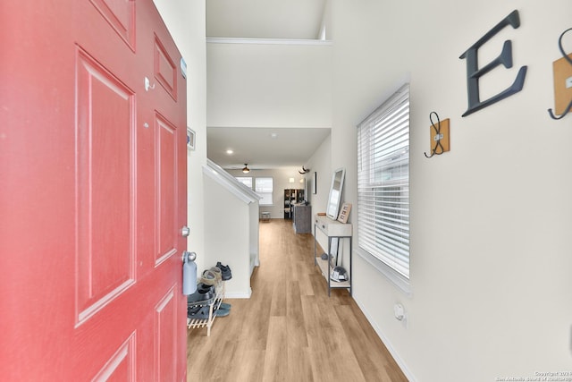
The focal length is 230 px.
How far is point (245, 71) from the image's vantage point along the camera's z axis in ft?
11.3

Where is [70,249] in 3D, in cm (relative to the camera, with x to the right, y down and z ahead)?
(-43, 12, 45)

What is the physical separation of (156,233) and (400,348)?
5.92 ft

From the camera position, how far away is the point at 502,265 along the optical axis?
896 mm

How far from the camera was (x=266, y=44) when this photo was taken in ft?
11.3

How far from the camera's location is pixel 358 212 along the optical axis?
2.47m

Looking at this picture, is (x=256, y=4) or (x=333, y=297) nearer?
(x=333, y=297)

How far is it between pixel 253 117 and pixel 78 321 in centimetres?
332

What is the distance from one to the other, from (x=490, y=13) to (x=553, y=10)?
0.26 meters

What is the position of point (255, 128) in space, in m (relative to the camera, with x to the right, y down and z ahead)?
(-0.49, -0.99, 3.55)

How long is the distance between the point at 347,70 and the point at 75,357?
314cm

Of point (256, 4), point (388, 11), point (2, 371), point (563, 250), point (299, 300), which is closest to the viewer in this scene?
point (2, 371)

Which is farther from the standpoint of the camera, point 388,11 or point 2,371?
point 388,11

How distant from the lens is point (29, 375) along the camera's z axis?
0.36 meters

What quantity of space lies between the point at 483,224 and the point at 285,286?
243 cm

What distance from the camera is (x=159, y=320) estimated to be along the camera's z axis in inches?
33.9

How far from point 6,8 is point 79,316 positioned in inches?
21.6

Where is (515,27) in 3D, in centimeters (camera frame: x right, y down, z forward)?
(85, -61, 84)

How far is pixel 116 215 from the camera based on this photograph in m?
0.61

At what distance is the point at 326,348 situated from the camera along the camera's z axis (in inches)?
72.1

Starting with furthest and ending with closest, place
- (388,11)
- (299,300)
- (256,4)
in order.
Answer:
(256,4), (299,300), (388,11)

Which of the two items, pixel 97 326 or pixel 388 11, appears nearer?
pixel 97 326

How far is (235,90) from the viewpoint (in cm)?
342
